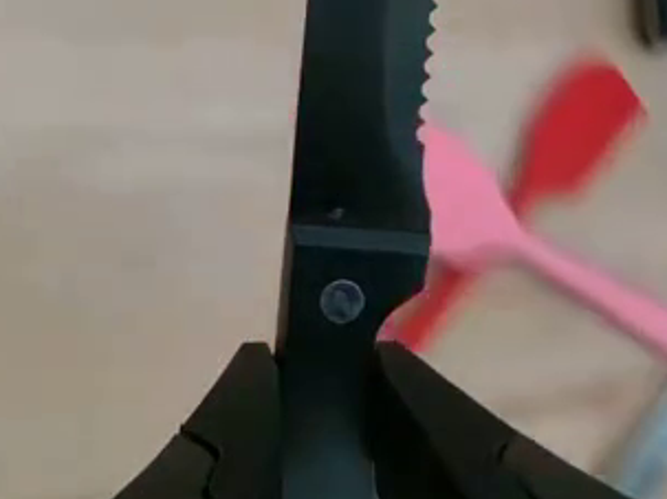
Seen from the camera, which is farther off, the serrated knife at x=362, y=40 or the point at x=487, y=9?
the point at x=487, y=9
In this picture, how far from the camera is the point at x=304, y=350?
around 9.8 cm
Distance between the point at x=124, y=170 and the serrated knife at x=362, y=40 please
around 13.7 cm
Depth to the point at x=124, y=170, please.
around 21.8 cm
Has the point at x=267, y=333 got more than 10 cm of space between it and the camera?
yes
